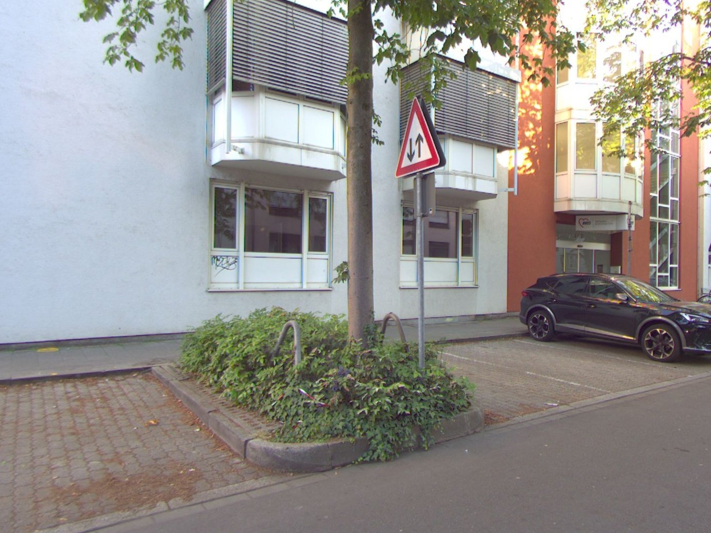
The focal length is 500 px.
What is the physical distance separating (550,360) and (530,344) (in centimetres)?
182

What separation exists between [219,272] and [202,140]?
2.48 metres

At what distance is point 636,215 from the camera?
62.8 feet

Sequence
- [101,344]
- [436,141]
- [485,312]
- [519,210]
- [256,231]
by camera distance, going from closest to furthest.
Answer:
[436,141] < [101,344] < [485,312] < [519,210] < [256,231]

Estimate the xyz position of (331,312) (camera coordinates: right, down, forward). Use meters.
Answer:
(-0.31, 0.58, 6.63)

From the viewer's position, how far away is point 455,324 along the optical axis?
482 inches

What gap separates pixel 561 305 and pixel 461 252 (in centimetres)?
542

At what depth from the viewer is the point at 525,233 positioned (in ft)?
50.9

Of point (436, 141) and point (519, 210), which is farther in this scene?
point (519, 210)

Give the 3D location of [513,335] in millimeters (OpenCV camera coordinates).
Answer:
(3592, 1515, 11061)

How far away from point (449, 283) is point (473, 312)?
3.78 ft

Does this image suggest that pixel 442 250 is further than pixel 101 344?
Yes

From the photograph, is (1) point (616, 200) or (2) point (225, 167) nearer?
(2) point (225, 167)

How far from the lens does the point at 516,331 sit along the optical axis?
11416mm

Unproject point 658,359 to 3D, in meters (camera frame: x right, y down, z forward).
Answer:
(5.47, 1.61, 8.60)

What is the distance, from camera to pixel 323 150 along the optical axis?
1005 cm

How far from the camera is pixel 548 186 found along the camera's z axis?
16153mm

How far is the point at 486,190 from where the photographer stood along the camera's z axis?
12.8m

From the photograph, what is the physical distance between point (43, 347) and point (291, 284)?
14.8ft

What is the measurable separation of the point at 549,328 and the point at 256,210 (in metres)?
8.64

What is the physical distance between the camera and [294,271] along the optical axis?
36.6 ft

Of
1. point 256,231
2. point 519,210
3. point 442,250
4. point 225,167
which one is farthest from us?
point 256,231

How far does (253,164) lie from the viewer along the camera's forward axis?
10.3 m
